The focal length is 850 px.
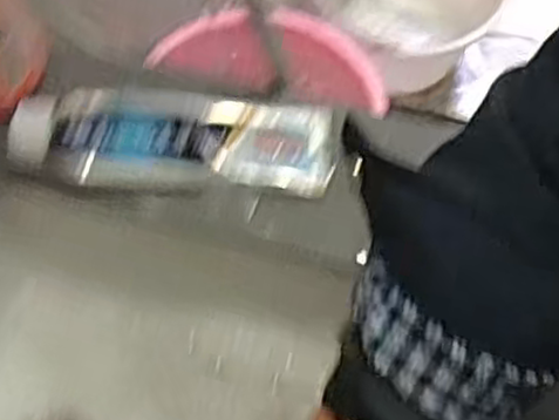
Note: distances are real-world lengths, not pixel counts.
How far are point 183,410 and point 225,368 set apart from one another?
0.039 meters

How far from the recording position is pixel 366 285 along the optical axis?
1.103 ft

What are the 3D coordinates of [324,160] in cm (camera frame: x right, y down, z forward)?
(2.6, -2.9, 50.4)

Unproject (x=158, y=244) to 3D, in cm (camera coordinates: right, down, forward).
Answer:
(-7.9, 2.2, 55.4)

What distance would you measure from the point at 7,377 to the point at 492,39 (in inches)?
39.04

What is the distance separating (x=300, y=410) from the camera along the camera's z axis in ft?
1.858

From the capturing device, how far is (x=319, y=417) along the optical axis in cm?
35.0

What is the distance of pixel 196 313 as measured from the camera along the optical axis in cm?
56.3

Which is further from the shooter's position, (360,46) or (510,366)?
(360,46)

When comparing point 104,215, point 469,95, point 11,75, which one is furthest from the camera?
point 469,95

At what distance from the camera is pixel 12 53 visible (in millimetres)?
479

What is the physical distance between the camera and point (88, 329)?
0.569 meters

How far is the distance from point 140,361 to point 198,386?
0.042 metres

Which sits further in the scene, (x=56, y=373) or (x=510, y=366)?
(x=56, y=373)

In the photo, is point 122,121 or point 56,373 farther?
point 56,373

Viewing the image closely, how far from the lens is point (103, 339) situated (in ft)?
1.872

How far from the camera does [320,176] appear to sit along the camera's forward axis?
0.502 metres

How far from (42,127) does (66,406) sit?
0.637 ft

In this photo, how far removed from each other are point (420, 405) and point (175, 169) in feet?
0.767

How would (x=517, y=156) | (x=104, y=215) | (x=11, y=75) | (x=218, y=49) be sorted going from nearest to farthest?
1. (x=517, y=156)
2. (x=11, y=75)
3. (x=104, y=215)
4. (x=218, y=49)

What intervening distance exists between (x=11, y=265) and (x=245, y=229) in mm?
167

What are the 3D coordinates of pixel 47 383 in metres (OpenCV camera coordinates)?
(-0.155, 0.115, 0.569)

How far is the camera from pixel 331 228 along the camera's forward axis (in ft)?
1.632
